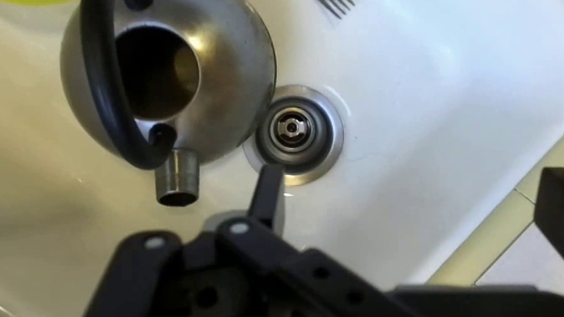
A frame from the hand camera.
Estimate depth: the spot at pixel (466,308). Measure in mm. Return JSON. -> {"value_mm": 89}
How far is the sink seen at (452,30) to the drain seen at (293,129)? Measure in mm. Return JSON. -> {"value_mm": 195}
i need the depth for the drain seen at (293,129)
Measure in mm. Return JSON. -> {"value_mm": 495}
